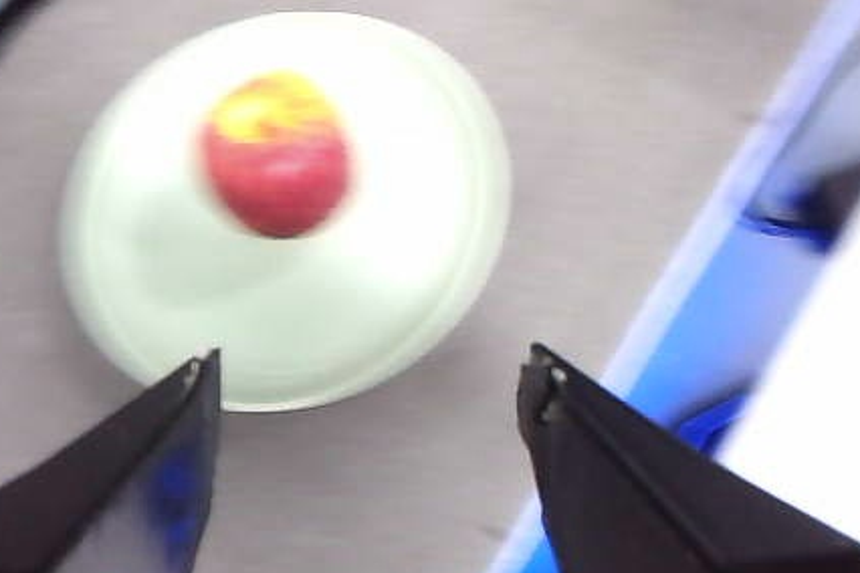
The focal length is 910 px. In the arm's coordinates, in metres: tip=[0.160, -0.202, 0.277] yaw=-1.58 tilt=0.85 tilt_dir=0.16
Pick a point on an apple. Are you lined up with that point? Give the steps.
Apple: pixel (279, 154)
Spot straight below the gripper: (502, 565)
Offset right in the picture ≈ -0.055 m
Offset up in the picture ≈ 0.112 m
Picture right, in the arm's axes = (cos(yaw), sin(yaw)) = (cos(-1.58), sin(-1.58)) = (-0.009, -1.000)
Picture up, in the arm's axes = (-sin(yaw), cos(yaw)) = (1.000, -0.009)
Move = offset right × picture right + offset up × picture up = -0.055 × (-0.009, -1.000) + 0.112 × (1.000, -0.009) = (0.112, 0.054) m
Target = tip + move = (0.160, -0.202) + (0.112, 0.054) = (0.272, -0.148) m
Length of the move = √(0.112² + 0.054²) = 0.124 m
Lined up (within 0.02 m)? 0.124 ≥ 0.02, so no
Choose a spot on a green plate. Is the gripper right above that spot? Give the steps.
Green plate: pixel (378, 293)
Spot straight below the gripper: (502, 565)
Offset right in the picture ≈ -0.048 m
Offset up in the picture ≈ 0.116 m
Picture right, in the arm's axes = (cos(yaw), sin(yaw)) = (cos(-1.58), sin(-1.58)) = (-0.009, -1.000)
Picture up, in the arm's axes = (-sin(yaw), cos(yaw)) = (1.000, -0.009)
Move = offset right × picture right + offset up × picture up = -0.048 × (-0.009, -1.000) + 0.116 × (1.000, -0.009) = (0.116, 0.047) m
Target = tip + move = (0.160, -0.202) + (0.116, 0.047) = (0.276, -0.155) m
Length of the move = √(0.116² + 0.047²) = 0.125 m
Lined up (within 0.02 m)? 0.125 ≥ 0.02, so no
